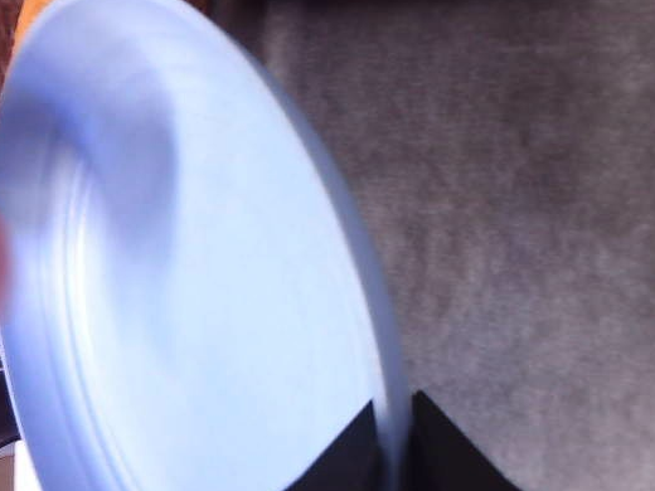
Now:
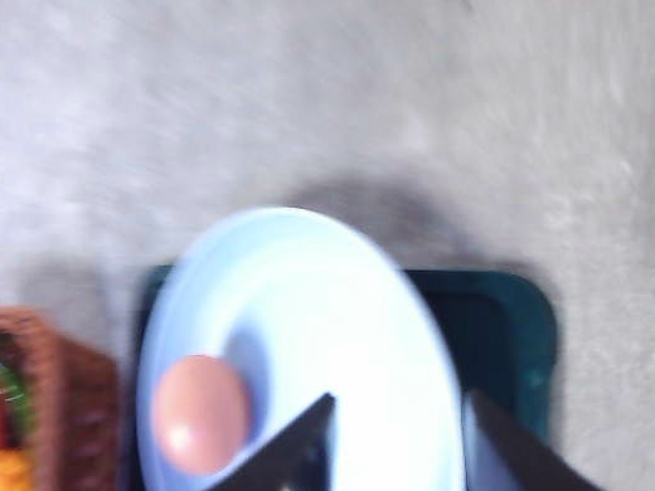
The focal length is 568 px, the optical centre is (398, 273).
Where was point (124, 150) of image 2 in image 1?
out of view
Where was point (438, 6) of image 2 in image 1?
out of view
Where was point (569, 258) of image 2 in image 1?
out of view
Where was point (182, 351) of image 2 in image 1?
out of view
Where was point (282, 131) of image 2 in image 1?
out of view
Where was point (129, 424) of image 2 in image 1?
out of view
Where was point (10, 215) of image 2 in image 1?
out of view
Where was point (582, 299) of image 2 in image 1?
out of view
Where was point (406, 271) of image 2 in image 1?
out of view
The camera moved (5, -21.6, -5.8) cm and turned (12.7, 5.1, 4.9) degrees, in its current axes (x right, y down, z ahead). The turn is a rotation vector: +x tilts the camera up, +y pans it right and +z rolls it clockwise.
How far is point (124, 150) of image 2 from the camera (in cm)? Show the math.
Same point in image 1: out of view, so can't triangulate
Depth ≈ 38.9 cm
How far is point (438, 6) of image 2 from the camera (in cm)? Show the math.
Same point in image 1: out of view, so can't triangulate
Depth ≈ 25.2 cm
